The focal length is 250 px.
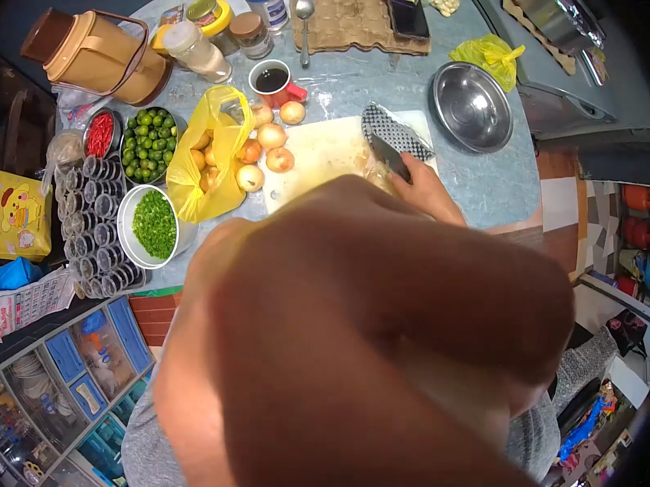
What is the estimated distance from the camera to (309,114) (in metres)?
0.450

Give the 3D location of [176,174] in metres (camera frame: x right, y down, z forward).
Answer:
(-0.196, -0.093, 0.280)

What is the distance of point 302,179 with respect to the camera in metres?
0.454

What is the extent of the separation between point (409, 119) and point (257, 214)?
0.364 m

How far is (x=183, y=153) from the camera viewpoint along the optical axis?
12.13 inches

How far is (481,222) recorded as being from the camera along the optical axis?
48.9cm

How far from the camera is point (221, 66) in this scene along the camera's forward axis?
0.382 m

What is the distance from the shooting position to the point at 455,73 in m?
0.404

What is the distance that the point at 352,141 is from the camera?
44.6cm

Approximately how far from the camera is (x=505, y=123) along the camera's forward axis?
0.411 metres

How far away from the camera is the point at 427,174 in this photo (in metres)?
0.342

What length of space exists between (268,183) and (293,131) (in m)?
0.113

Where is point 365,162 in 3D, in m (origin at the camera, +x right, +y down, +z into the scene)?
(0.078, -0.151, 0.445)

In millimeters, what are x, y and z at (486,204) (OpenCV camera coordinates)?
(370, -91, 478)

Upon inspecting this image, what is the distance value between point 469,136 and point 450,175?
10.8 cm

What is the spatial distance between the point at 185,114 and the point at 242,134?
9.85 inches
